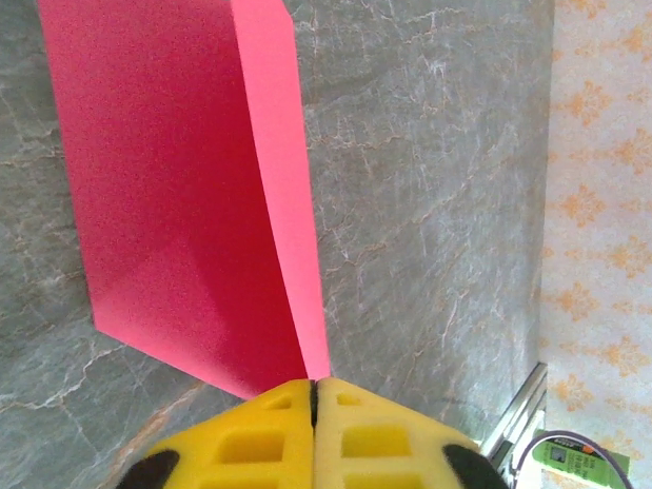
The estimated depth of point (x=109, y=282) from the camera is 11.4 centimetres.
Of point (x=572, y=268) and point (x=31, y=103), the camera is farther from point (x=572, y=268).
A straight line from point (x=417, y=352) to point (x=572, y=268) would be 44.5 centimetres long.
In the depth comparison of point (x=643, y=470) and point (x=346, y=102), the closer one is point (x=346, y=102).
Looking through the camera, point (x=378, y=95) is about 22.1 centimetres away.
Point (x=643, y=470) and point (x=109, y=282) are 76.1 centimetres apart.
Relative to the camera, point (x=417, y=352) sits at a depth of 28.0 centimetres.
